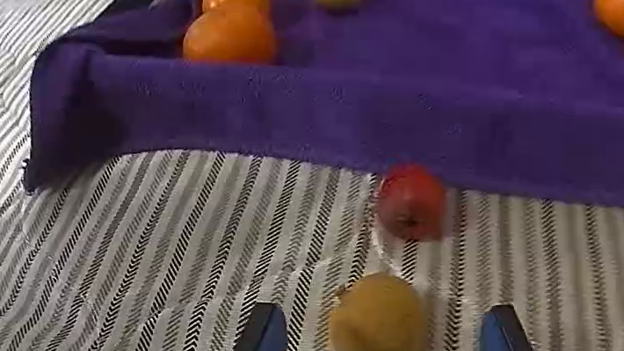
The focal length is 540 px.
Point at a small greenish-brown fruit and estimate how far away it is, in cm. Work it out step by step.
Pixel: (380, 318)
Edge pixels: (329, 324), (426, 324)
Size in pixels = 426 − 329 = 97 px
Physical size ≈ 2.6 cm
Distance from the camera = focal length × physical size ÷ size in pixels = 540 × 2.6 ÷ 97 = 14.5 cm
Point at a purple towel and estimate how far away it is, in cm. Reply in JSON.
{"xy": [477, 67], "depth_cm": 23.5}
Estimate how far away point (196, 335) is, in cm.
15.7
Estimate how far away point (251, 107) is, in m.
0.191
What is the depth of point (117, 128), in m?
0.208
